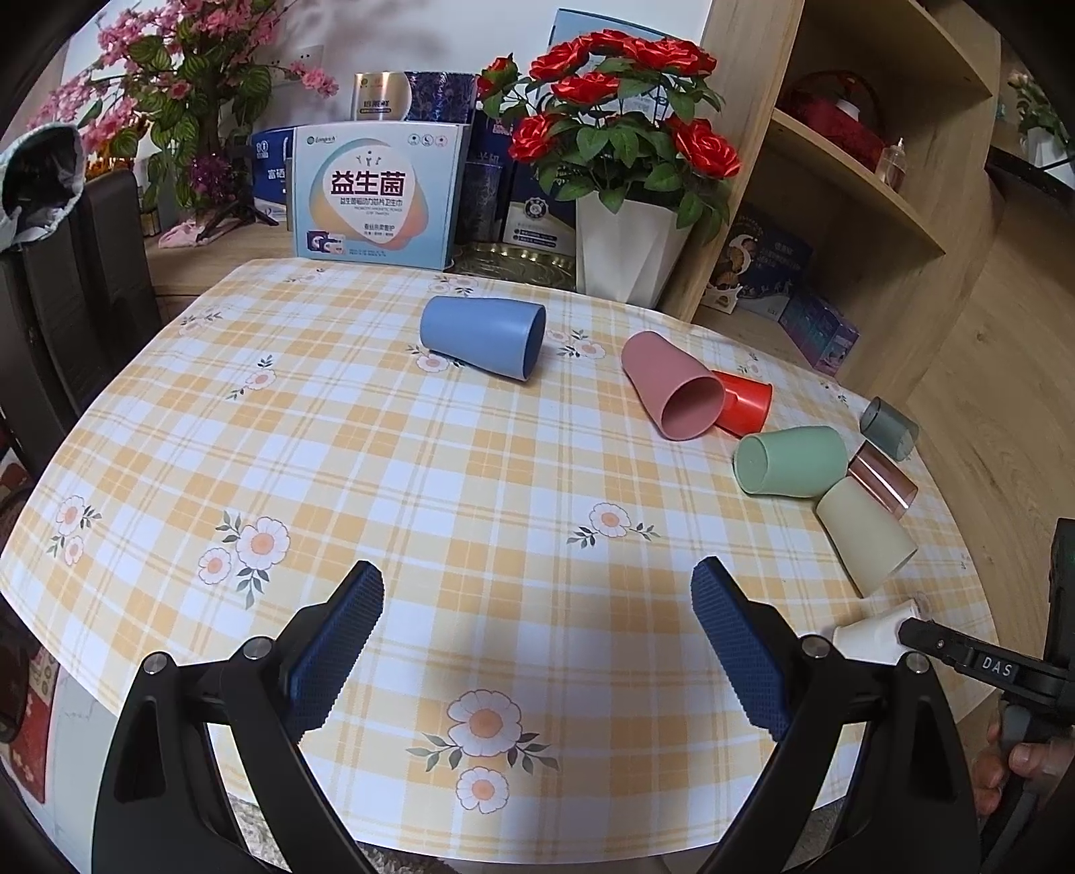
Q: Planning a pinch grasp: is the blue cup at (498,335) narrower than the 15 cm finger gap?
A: Yes.
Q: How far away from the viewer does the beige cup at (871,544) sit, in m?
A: ~0.267 m.
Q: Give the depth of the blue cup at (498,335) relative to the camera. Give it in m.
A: ~0.344 m.
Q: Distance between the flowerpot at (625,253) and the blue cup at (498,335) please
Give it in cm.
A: ~26.5 cm.
